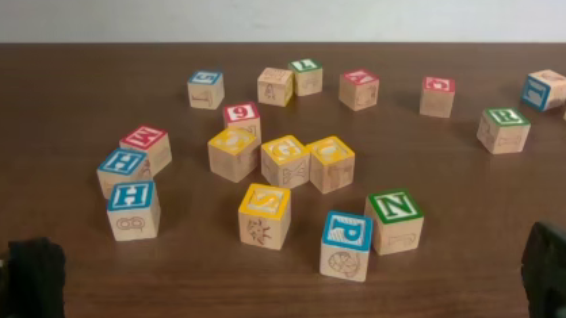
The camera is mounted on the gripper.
the blue-faced cube seen at column 133, row 202 less than 590 mm from the end effector fingertips
Yep

Report fingertip-to-stray cube seen at column 347, row 238 range. No need to be exact.
195 mm

